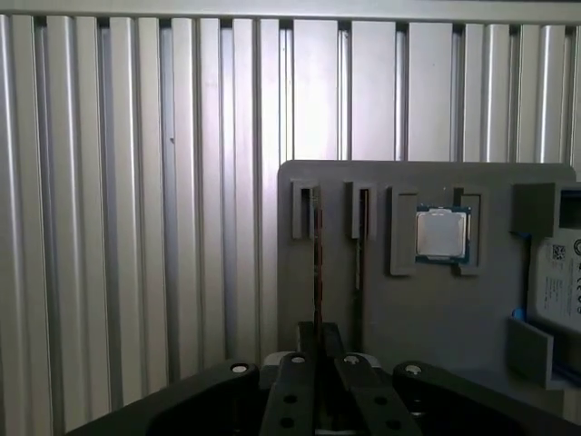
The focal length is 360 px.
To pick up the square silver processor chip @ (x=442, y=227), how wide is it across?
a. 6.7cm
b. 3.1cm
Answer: b.
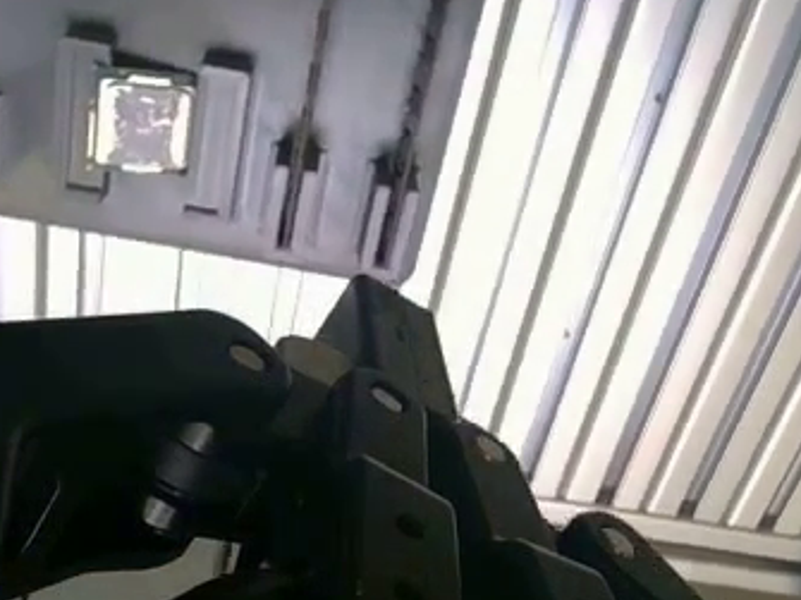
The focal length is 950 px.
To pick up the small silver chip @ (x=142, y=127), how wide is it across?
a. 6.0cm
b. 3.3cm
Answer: b.
